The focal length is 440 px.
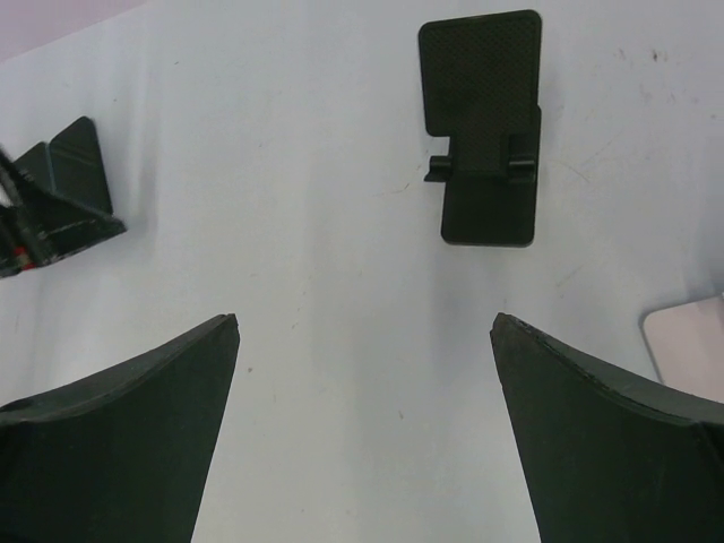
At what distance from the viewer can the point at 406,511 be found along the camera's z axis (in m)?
0.328

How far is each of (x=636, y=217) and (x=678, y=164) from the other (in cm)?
4.6

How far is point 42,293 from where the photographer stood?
1.697 feet

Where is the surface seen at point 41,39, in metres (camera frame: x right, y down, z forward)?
(-0.450, -0.325, 0.605)

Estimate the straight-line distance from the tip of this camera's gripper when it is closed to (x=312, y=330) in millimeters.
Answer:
240

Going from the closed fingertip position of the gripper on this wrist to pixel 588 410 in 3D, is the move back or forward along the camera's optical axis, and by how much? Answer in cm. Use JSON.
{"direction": "back", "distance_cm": 6.4}

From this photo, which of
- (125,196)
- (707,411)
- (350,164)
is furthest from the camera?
(125,196)

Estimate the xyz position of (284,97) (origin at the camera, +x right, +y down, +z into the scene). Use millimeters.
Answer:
(-83, -177, 442)

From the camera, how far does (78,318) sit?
488 millimetres

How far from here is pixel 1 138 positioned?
1.987 ft

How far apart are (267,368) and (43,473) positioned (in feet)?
1.109

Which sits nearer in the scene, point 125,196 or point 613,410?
point 613,410

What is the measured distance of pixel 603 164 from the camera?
0.324 metres

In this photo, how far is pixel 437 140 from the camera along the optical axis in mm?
375

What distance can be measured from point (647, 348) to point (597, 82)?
203 mm

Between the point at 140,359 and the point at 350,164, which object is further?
the point at 350,164

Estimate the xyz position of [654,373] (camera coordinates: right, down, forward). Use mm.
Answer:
(189, 65, 288)

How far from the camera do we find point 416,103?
388mm

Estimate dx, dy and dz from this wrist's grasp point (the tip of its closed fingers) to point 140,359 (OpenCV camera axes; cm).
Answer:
(-5.2, 0.3, -4.6)

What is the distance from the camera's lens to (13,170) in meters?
0.355

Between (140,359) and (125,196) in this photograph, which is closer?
(140,359)

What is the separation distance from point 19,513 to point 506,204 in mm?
327

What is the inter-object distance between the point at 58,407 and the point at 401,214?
0.319 m

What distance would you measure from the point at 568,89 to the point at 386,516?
35.8 centimetres

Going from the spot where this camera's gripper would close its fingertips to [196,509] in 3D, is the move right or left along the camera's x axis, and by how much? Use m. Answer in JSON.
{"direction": "left", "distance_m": 0.044}

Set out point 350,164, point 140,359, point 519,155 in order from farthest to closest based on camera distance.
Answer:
1. point 350,164
2. point 519,155
3. point 140,359

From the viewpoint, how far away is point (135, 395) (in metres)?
0.085
